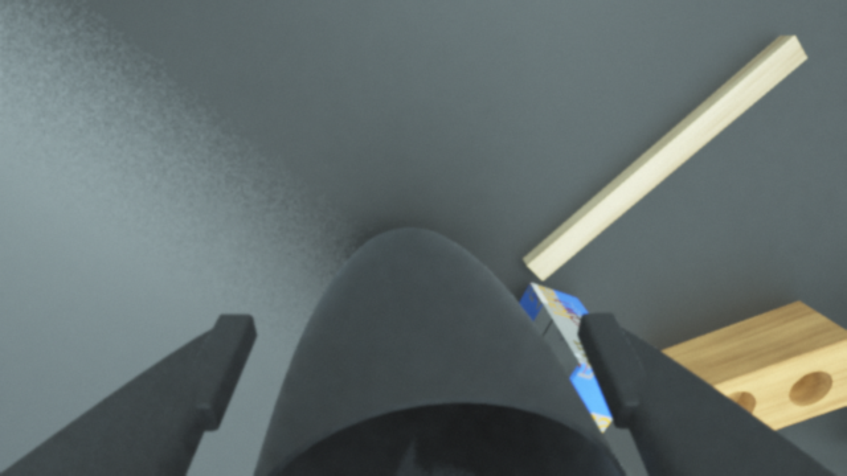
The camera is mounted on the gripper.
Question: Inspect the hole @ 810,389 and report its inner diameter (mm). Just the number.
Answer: 19

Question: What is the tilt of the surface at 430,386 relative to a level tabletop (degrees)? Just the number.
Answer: 90

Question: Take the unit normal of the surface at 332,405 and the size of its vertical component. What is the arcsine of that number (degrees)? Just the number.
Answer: 0

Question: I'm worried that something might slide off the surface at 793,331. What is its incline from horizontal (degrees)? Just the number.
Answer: 90

